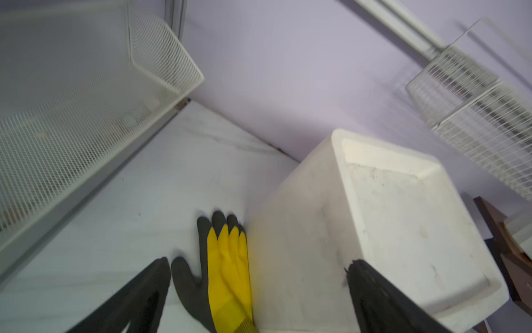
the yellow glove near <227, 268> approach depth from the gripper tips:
16 centimeters.
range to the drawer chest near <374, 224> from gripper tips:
18 centimeters.
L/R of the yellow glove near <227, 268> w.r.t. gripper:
Left.
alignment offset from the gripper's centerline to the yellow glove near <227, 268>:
Left 6 centimeters, down 22 centimeters.
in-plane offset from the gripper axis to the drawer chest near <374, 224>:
Right 13 centimeters, down 7 centimeters.
